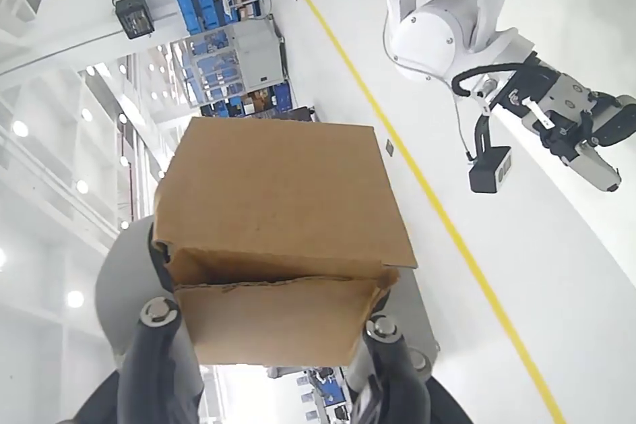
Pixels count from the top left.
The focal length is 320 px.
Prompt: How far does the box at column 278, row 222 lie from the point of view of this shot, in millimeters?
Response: 105

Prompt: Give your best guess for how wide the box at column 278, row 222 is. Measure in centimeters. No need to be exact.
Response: 8

